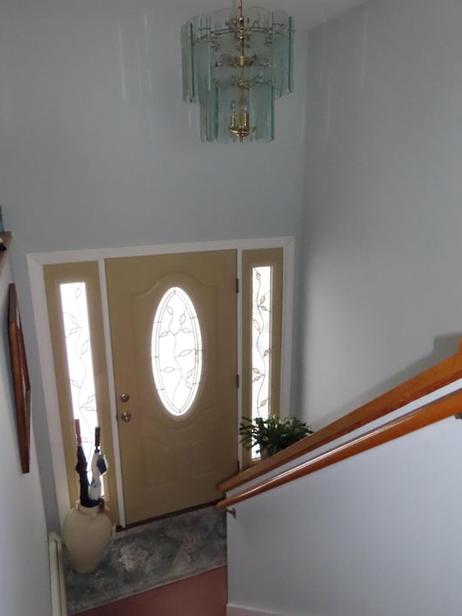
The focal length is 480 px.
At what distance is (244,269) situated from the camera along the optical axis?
3331mm

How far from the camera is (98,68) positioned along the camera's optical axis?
266 cm

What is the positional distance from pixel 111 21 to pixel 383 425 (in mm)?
2569

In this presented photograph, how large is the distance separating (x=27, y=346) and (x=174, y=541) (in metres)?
1.77

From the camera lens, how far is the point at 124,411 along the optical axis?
3289 mm

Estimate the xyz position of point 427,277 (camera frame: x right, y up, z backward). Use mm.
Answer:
(951, 149, -2304)

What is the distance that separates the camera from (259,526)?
2.31 m

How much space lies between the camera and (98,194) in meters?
2.84

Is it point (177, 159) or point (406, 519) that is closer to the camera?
point (406, 519)

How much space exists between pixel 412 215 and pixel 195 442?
2246mm

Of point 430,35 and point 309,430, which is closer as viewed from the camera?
point 430,35

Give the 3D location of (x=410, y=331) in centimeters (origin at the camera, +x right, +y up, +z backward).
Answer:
(93, -12, -246)

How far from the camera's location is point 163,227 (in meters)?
3.04

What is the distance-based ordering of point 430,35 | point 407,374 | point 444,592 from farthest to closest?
point 407,374 > point 430,35 > point 444,592

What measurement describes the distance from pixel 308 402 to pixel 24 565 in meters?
2.38

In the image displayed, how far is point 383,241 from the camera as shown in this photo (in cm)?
258

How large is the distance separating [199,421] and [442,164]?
7.75 feet

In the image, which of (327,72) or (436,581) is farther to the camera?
(327,72)

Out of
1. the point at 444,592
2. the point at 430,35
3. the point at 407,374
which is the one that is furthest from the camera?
the point at 407,374

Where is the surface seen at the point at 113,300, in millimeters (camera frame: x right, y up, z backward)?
(-758, 51, -3066)

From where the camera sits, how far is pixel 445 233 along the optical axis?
215 centimetres

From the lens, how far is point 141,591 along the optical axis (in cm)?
311

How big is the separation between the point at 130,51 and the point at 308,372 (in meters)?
2.41
